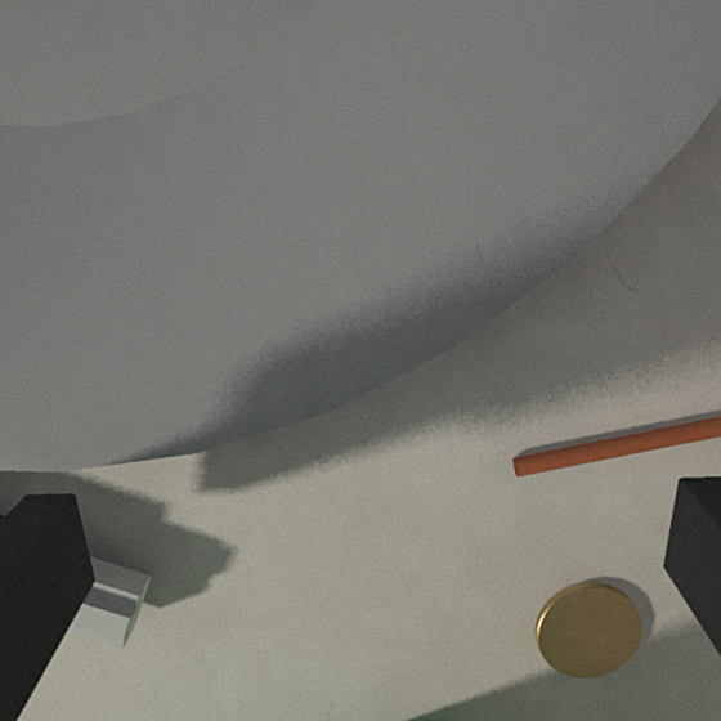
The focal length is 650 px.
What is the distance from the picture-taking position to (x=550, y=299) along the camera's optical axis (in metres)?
0.12

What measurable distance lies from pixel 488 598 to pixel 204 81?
0.11 metres

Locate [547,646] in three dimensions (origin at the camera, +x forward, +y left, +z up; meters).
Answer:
(0.130, -0.037, -0.057)

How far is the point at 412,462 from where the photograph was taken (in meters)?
0.12

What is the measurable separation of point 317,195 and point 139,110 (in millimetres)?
32

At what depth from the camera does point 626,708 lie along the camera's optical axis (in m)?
0.14

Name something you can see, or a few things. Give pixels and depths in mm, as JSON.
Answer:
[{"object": "coin", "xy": [589, 630], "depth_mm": 129}]

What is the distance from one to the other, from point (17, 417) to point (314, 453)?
5.0cm

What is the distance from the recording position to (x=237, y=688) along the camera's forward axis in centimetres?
13.4

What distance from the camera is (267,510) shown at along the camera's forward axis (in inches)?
4.91

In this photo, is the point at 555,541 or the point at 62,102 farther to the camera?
the point at 555,541

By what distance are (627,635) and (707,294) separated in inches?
2.69

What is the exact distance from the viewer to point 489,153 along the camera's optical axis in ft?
0.32

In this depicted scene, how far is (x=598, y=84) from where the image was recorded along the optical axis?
0.09 meters

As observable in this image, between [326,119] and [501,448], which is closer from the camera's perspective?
[326,119]

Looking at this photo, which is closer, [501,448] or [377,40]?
[377,40]

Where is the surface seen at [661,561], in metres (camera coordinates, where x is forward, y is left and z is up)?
(0.127, -0.059, -0.040)

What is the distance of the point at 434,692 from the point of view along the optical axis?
13.4 cm
